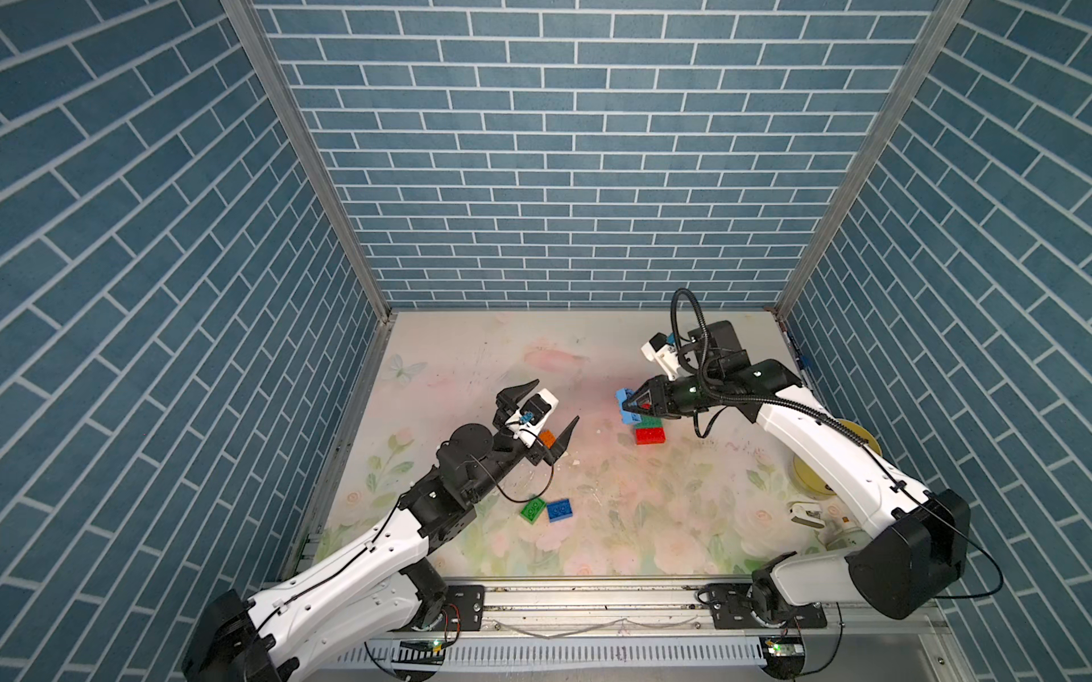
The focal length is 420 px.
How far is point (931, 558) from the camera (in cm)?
44.7
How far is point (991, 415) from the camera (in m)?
0.656
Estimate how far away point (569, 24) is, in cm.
73.1
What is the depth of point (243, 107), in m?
0.742
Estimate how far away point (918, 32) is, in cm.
75.4
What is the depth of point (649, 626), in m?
0.740
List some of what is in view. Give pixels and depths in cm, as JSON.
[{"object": "red lego brick", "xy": [644, 435], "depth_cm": 93.9}, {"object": "dark blue lego brick", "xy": [557, 511], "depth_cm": 85.9}, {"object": "green square lego brick", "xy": [533, 507], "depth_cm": 85.7}, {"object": "white small clip device", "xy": [805, 513], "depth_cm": 84.8}]
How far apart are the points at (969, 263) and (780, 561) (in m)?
0.580
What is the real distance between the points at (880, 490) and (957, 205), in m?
0.588
